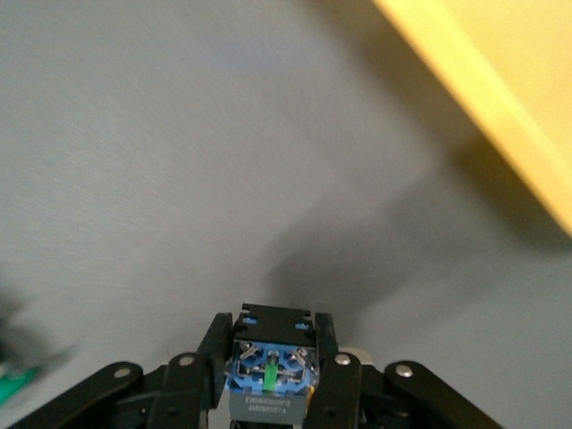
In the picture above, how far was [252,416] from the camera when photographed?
5.77 inches

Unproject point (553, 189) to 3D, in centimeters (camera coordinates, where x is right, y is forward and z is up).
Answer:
(11.2, 14.4, 1.1)

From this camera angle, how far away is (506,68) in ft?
0.514

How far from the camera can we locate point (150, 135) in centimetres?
16.2

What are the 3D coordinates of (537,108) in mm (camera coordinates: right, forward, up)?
(118, 162, 51)

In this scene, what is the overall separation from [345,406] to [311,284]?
0.317ft

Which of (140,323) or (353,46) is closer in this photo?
(353,46)

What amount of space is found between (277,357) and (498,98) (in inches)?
5.28

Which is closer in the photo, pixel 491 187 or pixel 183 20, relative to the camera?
pixel 183 20

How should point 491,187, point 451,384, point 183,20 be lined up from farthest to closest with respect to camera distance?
point 451,384 → point 491,187 → point 183,20

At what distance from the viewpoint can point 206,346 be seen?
0.428ft

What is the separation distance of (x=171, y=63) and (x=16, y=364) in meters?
0.185

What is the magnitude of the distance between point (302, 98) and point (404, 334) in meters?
0.138

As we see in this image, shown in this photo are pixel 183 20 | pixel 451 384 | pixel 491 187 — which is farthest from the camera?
pixel 451 384

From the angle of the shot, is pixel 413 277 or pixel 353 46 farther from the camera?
pixel 413 277

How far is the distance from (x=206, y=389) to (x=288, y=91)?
0.126 meters

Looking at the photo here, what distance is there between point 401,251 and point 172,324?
0.425 feet

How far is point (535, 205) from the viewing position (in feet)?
0.573

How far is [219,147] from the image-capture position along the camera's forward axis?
164 millimetres

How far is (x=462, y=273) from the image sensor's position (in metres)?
0.184

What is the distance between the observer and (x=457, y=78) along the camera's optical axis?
131 mm

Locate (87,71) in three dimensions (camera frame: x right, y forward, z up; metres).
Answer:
(-0.091, 0.154, 0.065)

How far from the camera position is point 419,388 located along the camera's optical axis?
0.100 m
